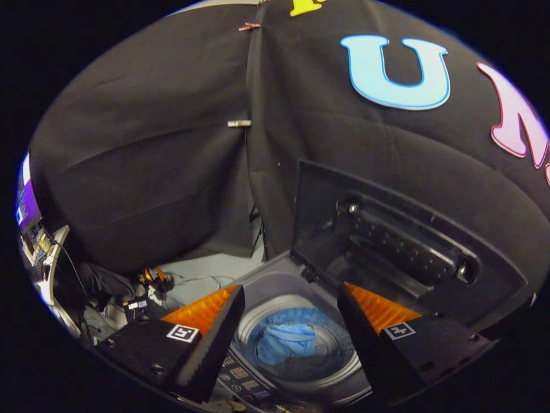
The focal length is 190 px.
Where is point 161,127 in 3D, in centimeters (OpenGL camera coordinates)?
(-47.9, 37.5, -60.8)

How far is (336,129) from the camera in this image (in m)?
0.520

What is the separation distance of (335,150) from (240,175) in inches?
20.37

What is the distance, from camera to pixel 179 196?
818mm

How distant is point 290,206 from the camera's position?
87.6cm

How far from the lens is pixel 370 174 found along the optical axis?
0.490 metres

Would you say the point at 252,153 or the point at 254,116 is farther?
the point at 252,153

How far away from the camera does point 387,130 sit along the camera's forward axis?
39.0cm

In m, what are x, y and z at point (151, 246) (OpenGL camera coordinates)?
(-0.690, -0.239, -0.855)

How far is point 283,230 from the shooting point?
3.095 ft

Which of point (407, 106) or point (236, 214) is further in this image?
point (236, 214)

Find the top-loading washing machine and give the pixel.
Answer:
(264, 287)

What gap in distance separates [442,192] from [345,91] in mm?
422

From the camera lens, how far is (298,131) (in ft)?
2.123

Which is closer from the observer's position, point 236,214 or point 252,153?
point 252,153

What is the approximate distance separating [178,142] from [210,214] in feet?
1.515

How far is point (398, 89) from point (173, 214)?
1048 millimetres

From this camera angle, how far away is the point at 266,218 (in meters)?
0.954
